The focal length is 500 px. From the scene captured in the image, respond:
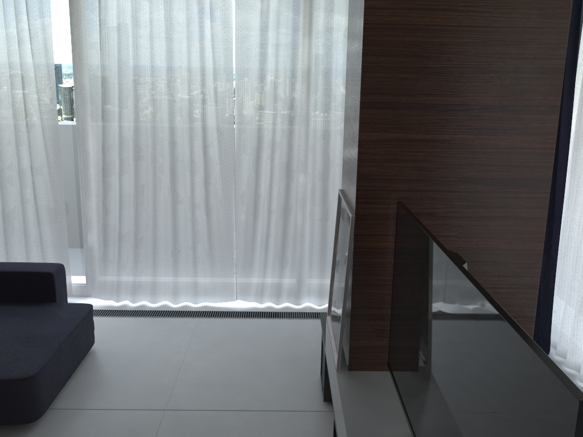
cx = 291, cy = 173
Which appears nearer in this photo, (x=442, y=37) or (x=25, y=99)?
(x=442, y=37)

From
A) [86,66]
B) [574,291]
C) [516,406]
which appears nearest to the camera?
[516,406]

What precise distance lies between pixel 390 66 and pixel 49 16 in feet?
8.97

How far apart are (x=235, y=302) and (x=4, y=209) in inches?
74.2

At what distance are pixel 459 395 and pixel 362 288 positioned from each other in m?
0.88

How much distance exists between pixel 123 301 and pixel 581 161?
338cm

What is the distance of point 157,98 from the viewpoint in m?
3.63

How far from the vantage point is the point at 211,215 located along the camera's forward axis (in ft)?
12.3

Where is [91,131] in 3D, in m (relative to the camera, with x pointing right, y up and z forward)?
(-1.46, 0.31, 3.66)

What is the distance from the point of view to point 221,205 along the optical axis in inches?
149

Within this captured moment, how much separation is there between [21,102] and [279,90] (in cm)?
190

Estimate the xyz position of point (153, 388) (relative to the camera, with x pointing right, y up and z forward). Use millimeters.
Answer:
(-786, -1226, 2862)

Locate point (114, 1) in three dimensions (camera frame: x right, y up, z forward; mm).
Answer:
(-1245, 1205, 3530)

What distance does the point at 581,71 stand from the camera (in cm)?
305

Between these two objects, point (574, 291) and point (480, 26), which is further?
point (574, 291)

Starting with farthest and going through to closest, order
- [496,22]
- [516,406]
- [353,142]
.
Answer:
[353,142] → [496,22] → [516,406]

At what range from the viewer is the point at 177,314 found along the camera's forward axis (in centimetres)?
376

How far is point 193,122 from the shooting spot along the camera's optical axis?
12.0 feet

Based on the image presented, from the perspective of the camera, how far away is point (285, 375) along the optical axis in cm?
302

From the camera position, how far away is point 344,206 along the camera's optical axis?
2.37 meters

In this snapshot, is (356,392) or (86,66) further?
(86,66)

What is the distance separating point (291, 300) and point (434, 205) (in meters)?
2.14

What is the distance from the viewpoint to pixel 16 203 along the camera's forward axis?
3.84 meters
